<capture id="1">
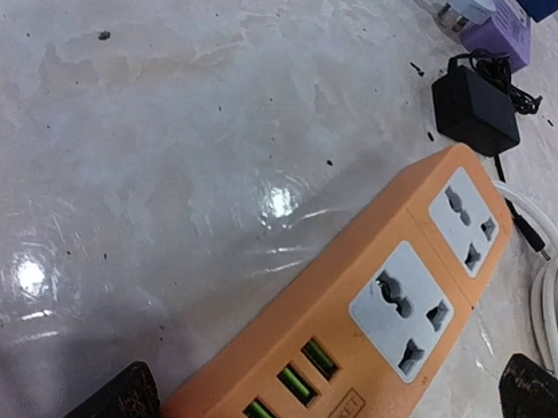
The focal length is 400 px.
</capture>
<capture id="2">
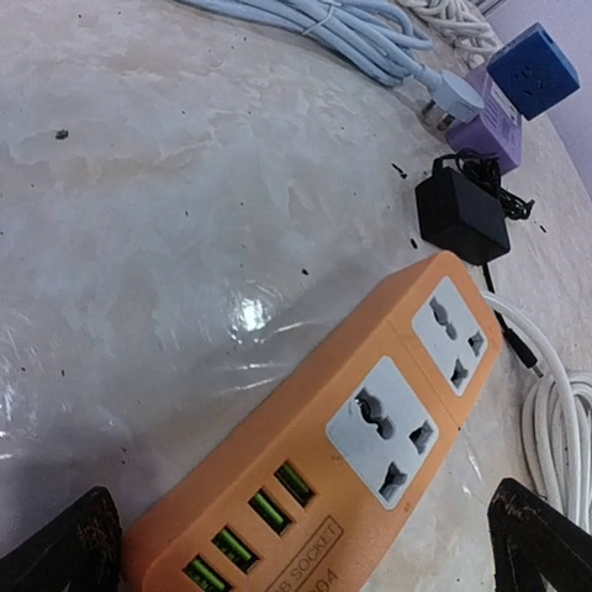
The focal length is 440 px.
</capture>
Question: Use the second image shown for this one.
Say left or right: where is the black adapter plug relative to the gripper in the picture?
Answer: Right

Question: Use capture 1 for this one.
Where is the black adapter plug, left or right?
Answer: Right

